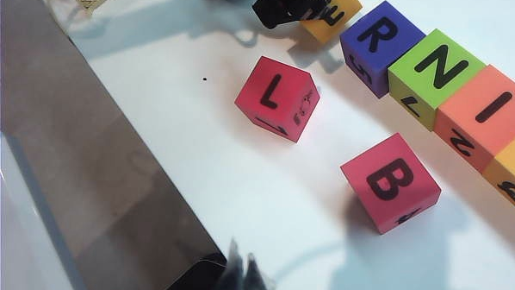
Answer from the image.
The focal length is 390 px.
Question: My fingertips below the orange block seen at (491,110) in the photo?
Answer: yes

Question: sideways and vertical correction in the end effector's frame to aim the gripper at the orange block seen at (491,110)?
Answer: right: 154 mm; down: 60 mm

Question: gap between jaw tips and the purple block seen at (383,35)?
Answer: 267 mm

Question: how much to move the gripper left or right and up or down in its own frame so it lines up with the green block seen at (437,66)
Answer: right: 124 mm; down: 43 mm

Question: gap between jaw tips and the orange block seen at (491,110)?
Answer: 245 mm

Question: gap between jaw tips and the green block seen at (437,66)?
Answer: 254 mm

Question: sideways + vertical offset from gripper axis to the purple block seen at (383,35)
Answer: right: 89 mm; down: 30 mm

